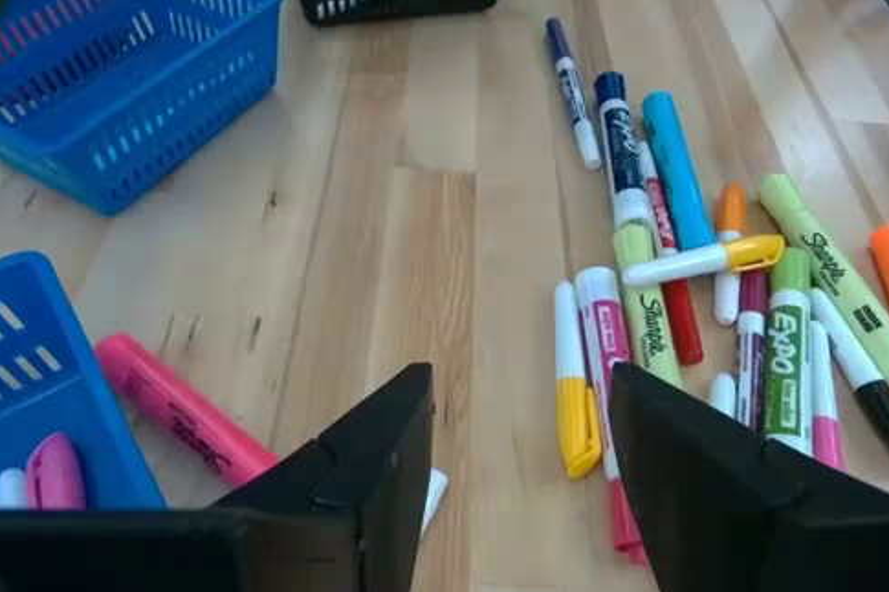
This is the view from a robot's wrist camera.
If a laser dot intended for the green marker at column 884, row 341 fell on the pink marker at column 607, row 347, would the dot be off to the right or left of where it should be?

left

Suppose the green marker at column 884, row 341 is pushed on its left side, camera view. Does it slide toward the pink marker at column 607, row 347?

no

